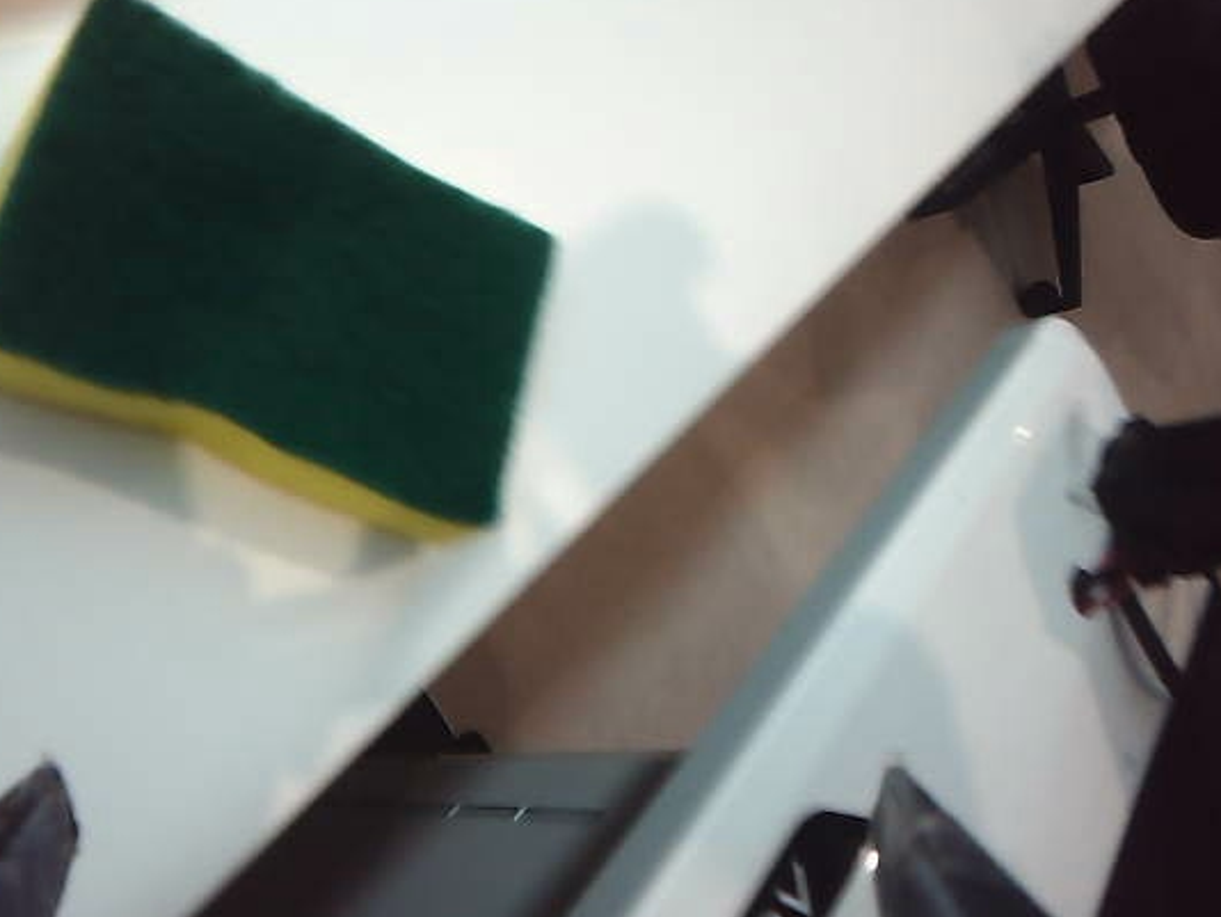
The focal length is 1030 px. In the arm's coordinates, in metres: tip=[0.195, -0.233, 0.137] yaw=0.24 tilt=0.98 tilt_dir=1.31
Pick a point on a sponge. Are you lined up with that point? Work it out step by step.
Sponge: at (243, 275)
Spot straight below the gripper: (126, 758)
Offset right in the image ≈ 0.000 m
Offset up in the image ≈ 0.082 m
Image right, in the arm's axes = (cos(yaw), sin(yaw)) = (cos(0.24), sin(0.24)) = (0.971, 0.238)
Image up, in the arm's axes = (-sin(yaw), cos(yaw)) = (-0.238, 0.971)
Move = offset right × image right + offset up × image up = 0.000 × (0.971, 0.238) + 0.082 × (-0.238, 0.971) = (-0.020, 0.080) m
Target = tip + move = (0.195, -0.233) + (-0.020, 0.080) = (0.175, -0.153) m
Length of the move = √((-0.020)² + 0.080²) = 0.082 m
Lined up (within 0.02 m)? 0.082 ≥ 0.02, so no
